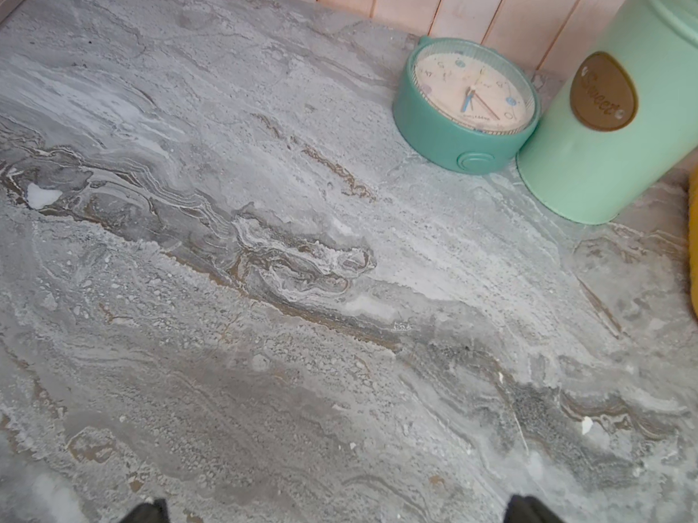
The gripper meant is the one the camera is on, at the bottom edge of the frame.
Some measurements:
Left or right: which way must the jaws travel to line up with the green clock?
right

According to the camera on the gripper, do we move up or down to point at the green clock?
up

